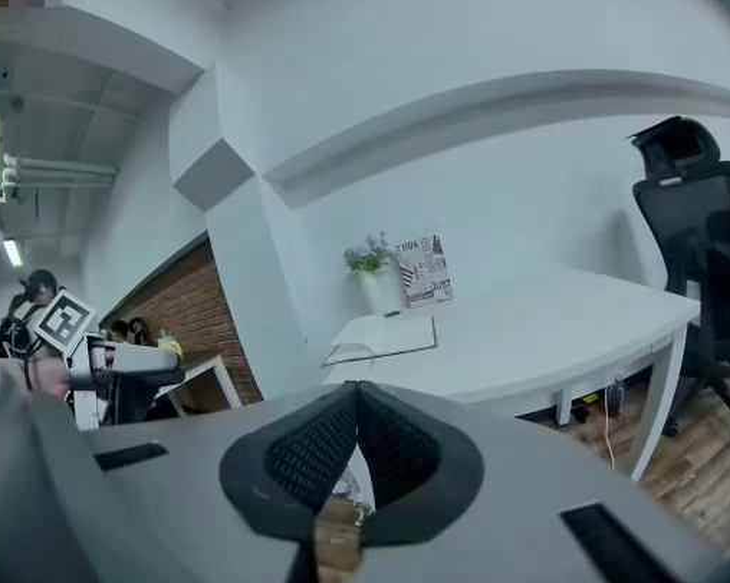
Q1. Give me the depth of the notebook at (382, 335). Tell me briefly. Answer "None" if you can't see it.
A1. Roughly 0.632 m.

